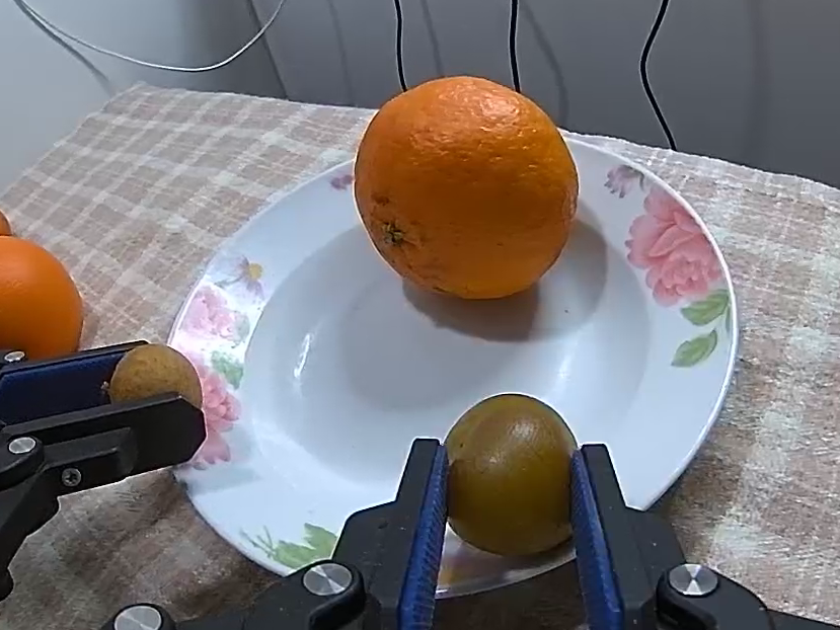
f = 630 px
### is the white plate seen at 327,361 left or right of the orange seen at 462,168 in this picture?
left

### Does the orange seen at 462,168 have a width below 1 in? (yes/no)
no

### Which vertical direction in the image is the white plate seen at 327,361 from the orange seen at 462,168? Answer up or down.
down

